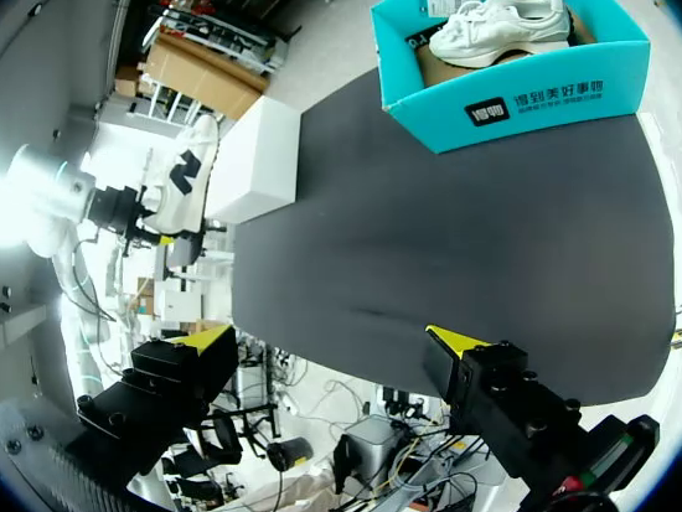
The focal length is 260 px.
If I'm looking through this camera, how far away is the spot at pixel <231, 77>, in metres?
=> 2.553 m
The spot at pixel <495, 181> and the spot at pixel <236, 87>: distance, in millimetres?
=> 3453 mm
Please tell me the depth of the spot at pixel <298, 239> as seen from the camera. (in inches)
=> 26.3 in
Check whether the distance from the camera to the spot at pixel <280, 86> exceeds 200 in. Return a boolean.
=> False
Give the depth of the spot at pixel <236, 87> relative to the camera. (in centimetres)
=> 265.3 cm
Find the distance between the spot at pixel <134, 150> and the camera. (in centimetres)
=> 338.0 cm
